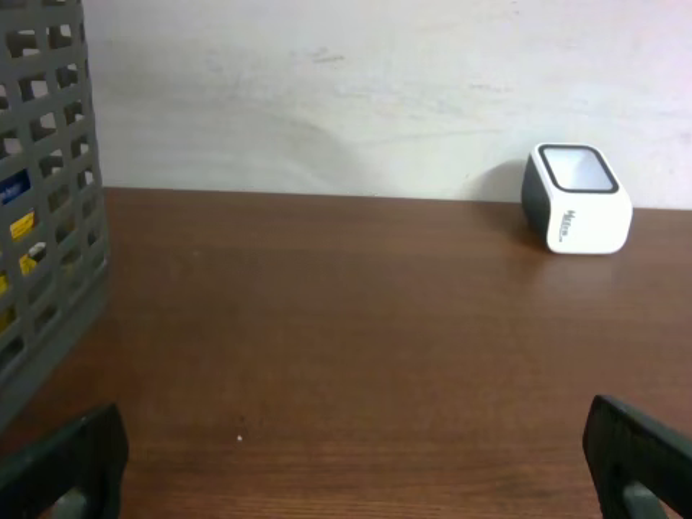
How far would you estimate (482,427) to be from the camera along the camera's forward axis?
0.991ft

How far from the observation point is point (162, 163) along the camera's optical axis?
620 millimetres

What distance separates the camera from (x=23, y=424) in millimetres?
297

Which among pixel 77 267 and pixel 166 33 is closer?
pixel 77 267

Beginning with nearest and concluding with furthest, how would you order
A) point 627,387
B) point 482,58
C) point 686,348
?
1. point 627,387
2. point 686,348
3. point 482,58

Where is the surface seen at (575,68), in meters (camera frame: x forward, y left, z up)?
(0.536, -0.269, 0.223)

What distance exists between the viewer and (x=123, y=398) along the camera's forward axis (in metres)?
0.32

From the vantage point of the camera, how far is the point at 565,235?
1.607ft

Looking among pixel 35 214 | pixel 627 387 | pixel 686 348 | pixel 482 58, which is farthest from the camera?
pixel 482 58

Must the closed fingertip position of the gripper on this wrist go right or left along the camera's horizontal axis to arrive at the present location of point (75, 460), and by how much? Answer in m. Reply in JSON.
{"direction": "left", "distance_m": 0.048}

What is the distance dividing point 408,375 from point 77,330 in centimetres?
25.4

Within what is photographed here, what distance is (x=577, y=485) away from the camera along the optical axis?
0.873 feet

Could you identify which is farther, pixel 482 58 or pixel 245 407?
pixel 482 58

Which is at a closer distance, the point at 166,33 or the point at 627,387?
the point at 627,387

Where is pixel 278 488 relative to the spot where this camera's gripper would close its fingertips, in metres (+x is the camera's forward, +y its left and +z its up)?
(0.168, 0.039, -0.095)

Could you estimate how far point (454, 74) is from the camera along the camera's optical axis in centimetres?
54.7

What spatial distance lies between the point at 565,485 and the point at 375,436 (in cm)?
11.4

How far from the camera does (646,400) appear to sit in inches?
12.76

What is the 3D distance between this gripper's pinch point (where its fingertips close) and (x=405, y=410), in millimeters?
231

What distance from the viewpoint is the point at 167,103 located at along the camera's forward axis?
0.58m

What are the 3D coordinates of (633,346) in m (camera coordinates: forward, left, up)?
(0.373, -0.235, -0.071)

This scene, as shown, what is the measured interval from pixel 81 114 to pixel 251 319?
19.4 cm

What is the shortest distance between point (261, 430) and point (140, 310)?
17.3cm

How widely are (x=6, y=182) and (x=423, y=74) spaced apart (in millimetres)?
439

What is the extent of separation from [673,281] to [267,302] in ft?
1.32

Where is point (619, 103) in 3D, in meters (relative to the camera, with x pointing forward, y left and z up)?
(0.553, -0.330, 0.189)

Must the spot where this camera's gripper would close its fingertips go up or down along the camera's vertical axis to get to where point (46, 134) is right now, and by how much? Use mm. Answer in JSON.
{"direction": "up", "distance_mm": 109}
